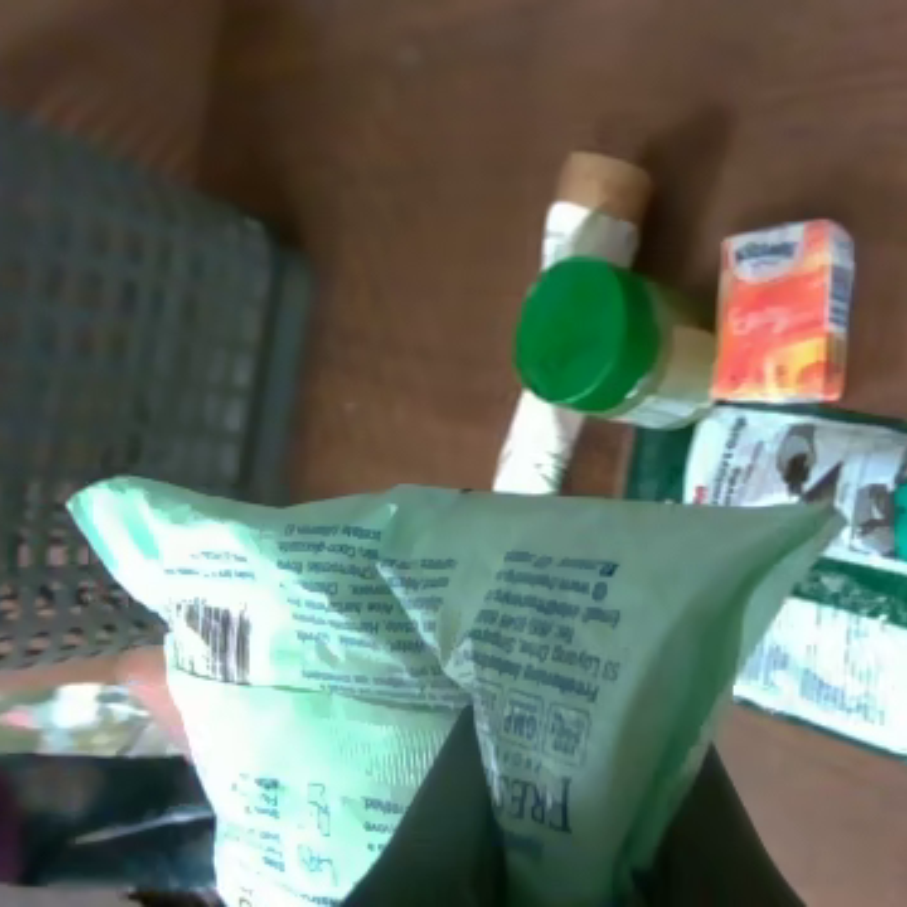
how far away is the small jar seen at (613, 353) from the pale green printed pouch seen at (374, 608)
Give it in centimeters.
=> Straight line: 24.9 centimeters.
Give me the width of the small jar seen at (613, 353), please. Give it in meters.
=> Maybe 0.087 meters.
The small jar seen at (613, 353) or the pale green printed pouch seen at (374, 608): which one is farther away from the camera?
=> The small jar, I'd say.
